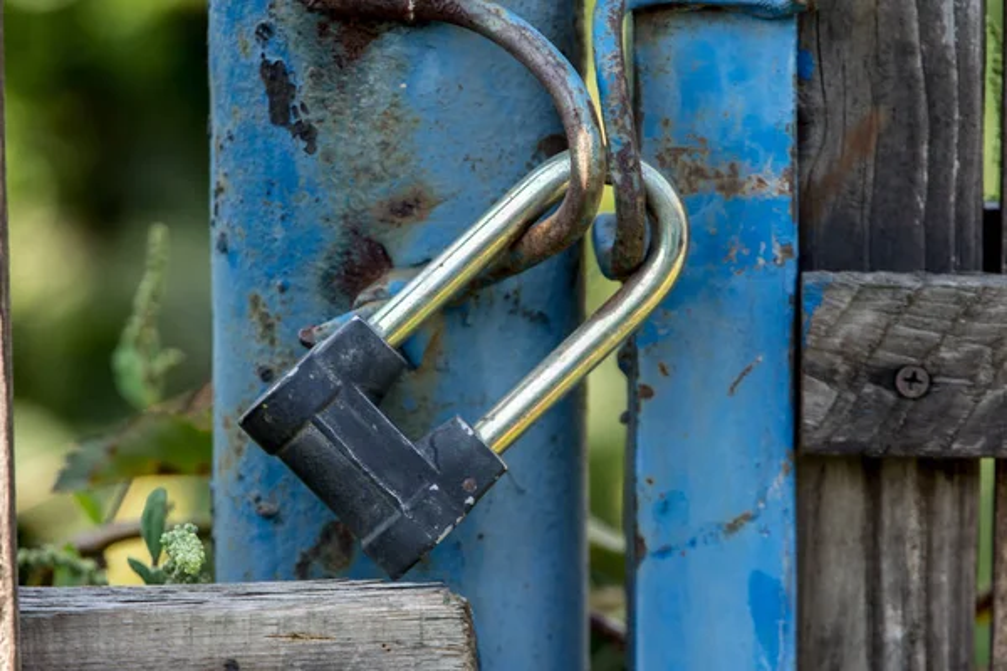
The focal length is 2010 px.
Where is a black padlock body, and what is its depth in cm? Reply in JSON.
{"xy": [371, 448], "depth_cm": 49.6}
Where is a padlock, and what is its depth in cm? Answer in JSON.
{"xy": [452, 452], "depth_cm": 49.7}
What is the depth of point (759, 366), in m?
0.541
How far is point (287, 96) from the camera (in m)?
0.530
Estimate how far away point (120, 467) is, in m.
0.728
